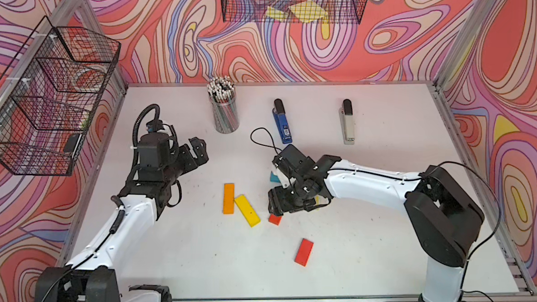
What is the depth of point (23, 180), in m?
0.772
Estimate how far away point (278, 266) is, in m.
0.835
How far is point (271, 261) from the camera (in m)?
0.838
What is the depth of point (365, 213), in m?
0.913
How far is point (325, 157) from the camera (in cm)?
70.8
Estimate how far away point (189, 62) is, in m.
1.197
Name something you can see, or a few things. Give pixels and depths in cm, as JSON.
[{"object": "metal mesh pencil cup", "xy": [222, 91], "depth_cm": 95.7}, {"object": "yellow sticky notes", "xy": [309, 12], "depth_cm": 92.9}, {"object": "beige stapler", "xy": [345, 113], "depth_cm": 108.8}, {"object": "red wooden block", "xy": [301, 257], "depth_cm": 83.8}, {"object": "blue stapler", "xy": [279, 111], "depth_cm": 109.3}]
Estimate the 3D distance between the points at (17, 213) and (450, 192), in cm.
88.8
